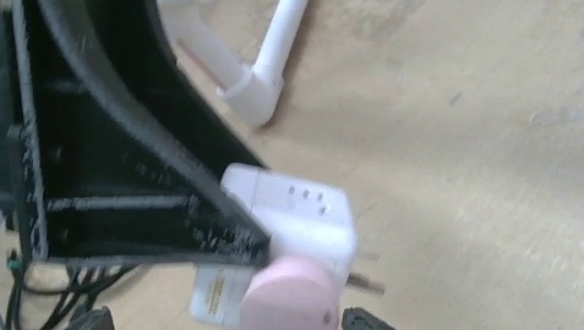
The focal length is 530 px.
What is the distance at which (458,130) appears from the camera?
34.6cm

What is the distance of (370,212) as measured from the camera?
345mm

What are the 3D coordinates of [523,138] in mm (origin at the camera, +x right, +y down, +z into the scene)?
(130, -14, 319)

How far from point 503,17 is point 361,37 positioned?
11.1 centimetres

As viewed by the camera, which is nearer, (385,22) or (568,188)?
(568,188)

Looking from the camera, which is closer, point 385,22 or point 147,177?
point 147,177

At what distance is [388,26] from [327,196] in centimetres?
25.8

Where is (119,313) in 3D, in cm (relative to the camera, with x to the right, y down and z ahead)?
(-14.4, 12.3, 42.0)

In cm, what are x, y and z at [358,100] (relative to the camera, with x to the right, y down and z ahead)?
(4.8, -4.7, 41.2)

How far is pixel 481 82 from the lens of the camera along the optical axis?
35.9 centimetres

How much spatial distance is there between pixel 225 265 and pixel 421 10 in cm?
31.4

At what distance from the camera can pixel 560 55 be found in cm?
34.0

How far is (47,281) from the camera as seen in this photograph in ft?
1.67

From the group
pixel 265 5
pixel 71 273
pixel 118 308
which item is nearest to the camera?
pixel 118 308

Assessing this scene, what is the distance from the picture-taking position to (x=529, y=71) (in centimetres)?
34.4

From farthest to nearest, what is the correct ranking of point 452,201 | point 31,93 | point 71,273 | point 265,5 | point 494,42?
1. point 265,5
2. point 71,273
3. point 494,42
4. point 452,201
5. point 31,93

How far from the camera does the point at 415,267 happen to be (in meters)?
0.30

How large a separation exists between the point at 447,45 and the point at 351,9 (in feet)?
0.39

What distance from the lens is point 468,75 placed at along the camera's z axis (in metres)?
0.37

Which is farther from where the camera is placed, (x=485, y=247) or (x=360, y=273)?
(x=360, y=273)

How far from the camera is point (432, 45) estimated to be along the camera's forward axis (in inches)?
15.92

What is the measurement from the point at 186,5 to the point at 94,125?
198 millimetres

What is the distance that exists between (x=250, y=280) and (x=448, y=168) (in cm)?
17.9
